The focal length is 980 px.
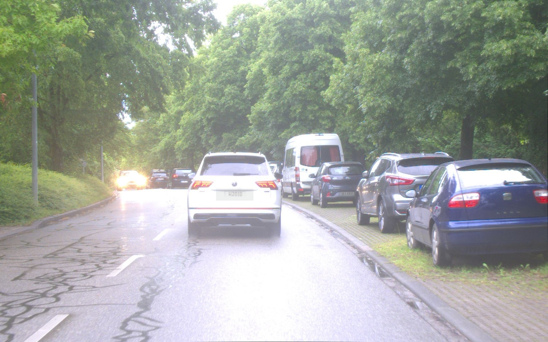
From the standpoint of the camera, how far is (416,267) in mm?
13101

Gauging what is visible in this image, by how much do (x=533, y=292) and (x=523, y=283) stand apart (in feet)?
2.31

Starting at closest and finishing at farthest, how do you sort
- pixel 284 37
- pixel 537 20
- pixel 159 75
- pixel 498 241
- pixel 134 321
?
1. pixel 134 321
2. pixel 498 241
3. pixel 537 20
4. pixel 159 75
5. pixel 284 37

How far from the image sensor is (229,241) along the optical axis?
17702 millimetres

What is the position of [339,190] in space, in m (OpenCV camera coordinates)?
(2.15, 0.72, 31.19)

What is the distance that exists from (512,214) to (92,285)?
526cm

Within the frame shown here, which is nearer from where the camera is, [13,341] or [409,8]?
[13,341]

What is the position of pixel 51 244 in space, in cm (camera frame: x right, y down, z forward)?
(-409, 142, 1809)

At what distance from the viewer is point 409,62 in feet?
93.2

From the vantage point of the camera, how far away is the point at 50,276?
12.4 m

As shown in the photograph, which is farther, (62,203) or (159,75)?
(159,75)

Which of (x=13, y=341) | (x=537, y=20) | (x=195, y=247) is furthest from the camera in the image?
(x=537, y=20)

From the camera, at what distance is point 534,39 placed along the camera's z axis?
24.0 m

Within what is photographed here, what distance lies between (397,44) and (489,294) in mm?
19189

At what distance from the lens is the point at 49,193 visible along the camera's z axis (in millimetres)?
29005

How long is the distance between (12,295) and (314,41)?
53006 millimetres

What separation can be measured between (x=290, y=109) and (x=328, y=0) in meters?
7.09

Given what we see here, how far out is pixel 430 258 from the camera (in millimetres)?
14185

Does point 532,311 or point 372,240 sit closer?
point 532,311

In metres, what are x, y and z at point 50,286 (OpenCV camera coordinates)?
(-2.60, 1.39, 11.44)

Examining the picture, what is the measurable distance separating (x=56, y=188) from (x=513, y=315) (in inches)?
882

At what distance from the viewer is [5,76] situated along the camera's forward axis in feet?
66.7

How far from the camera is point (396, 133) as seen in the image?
28601 millimetres
